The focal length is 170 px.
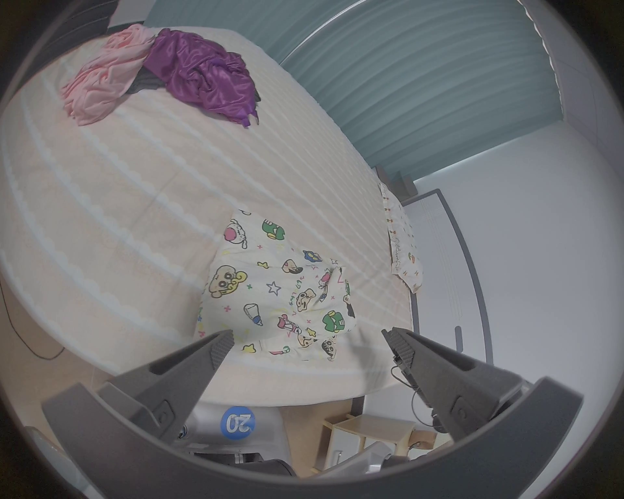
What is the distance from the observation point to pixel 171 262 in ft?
0.603

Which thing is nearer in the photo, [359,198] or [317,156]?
[317,156]

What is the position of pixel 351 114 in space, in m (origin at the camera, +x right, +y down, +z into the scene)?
(0.343, -1.138, 1.164)

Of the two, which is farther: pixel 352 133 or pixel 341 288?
pixel 352 133

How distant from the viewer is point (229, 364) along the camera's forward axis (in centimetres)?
19.6

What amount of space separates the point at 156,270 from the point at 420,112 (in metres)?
1.821

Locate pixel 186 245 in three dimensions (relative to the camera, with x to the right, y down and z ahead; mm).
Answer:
(-177, -6, 206)

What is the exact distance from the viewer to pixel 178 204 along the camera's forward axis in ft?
0.689

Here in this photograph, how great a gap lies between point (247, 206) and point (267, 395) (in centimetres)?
33.6

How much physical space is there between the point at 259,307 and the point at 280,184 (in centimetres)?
29.3

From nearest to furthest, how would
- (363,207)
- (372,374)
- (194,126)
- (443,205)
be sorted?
(194,126) < (372,374) < (363,207) < (443,205)

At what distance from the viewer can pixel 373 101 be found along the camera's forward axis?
1035mm

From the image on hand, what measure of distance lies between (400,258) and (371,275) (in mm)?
322

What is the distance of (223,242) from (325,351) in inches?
10.31

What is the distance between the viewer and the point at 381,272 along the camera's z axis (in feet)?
2.269

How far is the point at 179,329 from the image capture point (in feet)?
0.546

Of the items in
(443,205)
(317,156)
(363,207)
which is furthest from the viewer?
(443,205)

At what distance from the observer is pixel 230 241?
232mm

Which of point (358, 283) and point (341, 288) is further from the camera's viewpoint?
point (358, 283)

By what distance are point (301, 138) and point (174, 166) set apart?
0.475 m

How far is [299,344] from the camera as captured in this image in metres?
0.264

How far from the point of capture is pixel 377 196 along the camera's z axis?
1.054m

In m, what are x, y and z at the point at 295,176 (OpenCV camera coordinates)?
(-0.042, -0.204, 0.446)
